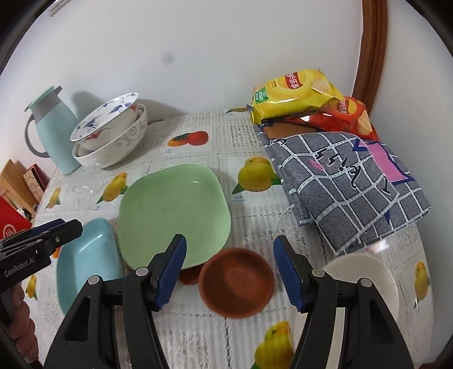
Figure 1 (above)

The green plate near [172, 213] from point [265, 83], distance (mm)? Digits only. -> 311
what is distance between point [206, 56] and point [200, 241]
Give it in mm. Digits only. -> 386
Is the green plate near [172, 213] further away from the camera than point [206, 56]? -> no
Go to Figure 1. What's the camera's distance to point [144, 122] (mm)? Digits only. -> 306
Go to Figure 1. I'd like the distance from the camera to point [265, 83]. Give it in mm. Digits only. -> 311
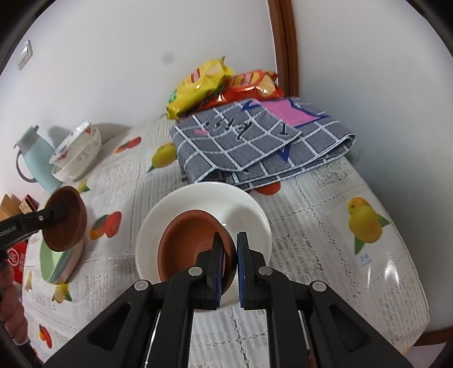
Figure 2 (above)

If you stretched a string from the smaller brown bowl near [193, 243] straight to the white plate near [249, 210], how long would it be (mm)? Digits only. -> 61
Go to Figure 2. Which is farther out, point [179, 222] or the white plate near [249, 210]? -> white plate near [249, 210]
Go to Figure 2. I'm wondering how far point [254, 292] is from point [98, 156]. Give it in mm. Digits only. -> 542
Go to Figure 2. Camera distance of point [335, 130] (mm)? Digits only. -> 214
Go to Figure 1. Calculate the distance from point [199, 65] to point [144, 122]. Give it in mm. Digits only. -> 185
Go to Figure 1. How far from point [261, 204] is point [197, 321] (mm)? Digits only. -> 170
